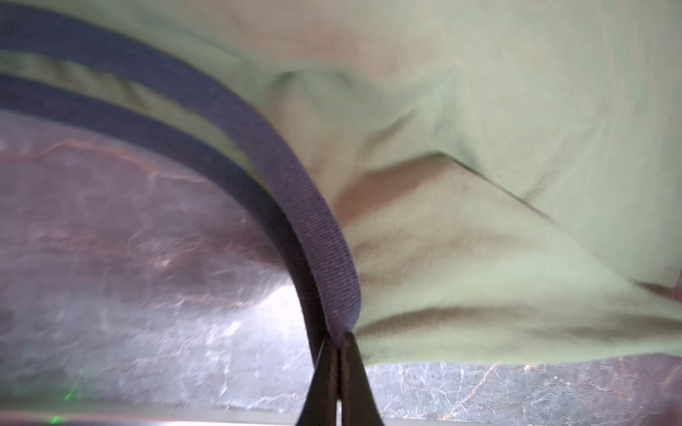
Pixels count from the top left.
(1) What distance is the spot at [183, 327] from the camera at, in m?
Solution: 0.135
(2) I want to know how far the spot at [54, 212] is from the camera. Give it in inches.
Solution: 4.4
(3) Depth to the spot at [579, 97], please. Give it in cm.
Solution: 18.3
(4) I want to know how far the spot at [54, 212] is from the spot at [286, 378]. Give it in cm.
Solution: 14.9
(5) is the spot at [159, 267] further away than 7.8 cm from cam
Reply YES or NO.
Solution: YES.
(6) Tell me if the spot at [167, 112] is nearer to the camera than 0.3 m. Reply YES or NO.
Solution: YES.
